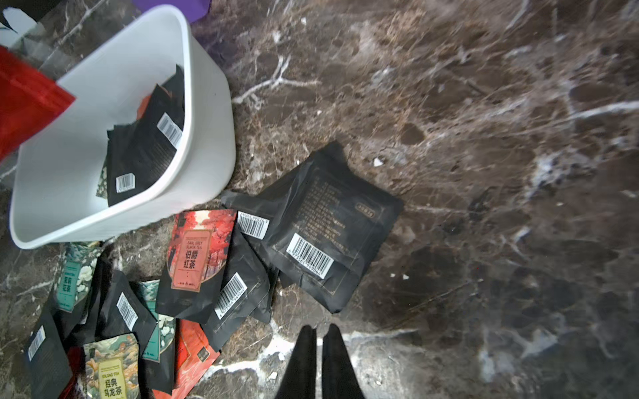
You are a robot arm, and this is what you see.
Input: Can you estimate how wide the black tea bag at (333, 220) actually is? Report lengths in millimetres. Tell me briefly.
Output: The black tea bag at (333, 220): about 79 millimetres.
